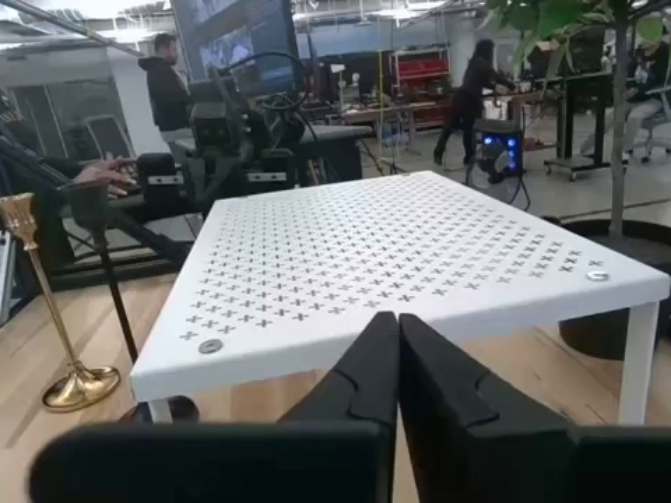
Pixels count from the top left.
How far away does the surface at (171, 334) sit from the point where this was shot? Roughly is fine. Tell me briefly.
Roughly 8 inches from the viewpoint.
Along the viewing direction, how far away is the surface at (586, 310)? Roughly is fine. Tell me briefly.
7 inches or so.
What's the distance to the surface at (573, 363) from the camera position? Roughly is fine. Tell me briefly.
Roughly 15 inches from the viewpoint.
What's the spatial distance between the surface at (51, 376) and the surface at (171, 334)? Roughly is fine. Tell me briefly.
Roughly 15 inches.
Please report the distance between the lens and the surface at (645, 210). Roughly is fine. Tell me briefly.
The camera is 140 inches from the surface at (645, 210).
